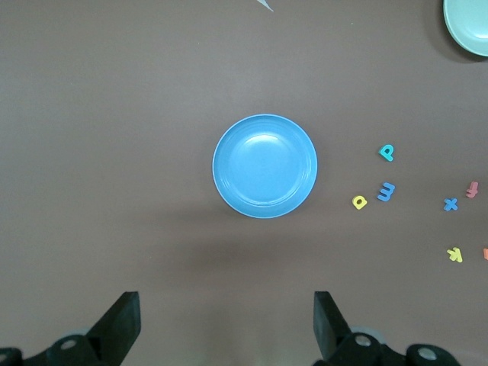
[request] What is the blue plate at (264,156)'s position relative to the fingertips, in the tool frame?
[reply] 4.5 cm to the right / 8.3 cm up / 41.5 cm forward
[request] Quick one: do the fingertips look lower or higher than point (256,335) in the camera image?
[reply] higher
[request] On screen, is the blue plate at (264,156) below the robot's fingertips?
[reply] no
